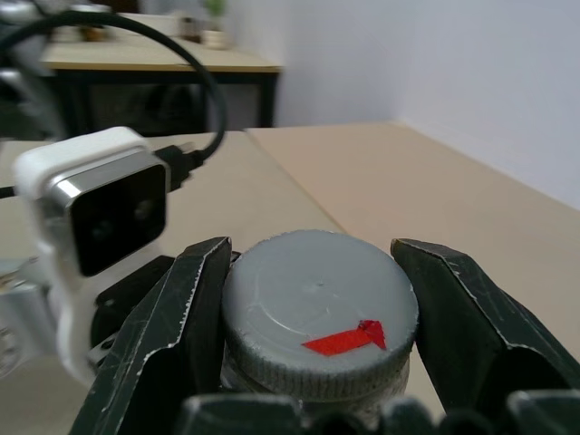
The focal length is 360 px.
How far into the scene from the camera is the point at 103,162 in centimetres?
12.0

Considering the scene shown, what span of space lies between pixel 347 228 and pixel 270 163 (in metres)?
0.196

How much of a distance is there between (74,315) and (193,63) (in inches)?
5.79

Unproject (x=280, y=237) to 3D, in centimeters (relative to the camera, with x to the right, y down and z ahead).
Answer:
(-0.1, 0.6, 9.7)

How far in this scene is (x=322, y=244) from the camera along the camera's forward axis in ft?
0.308

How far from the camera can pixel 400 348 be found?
0.069m

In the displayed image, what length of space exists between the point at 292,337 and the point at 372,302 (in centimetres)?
2.0

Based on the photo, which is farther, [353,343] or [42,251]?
[42,251]

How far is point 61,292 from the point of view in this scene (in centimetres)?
12.1

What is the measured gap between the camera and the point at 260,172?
0.522 m

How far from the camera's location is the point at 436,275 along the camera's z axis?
0.075m

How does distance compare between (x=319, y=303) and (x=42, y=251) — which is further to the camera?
(x=42, y=251)

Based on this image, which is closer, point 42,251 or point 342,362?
point 342,362

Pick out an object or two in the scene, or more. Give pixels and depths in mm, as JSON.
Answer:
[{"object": "round grey lid", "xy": [317, 294], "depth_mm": 78}]

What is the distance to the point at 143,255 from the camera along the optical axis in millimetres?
156

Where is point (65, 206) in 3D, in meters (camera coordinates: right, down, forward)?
(-0.065, -0.003, 0.105)

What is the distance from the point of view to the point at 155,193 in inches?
5.49
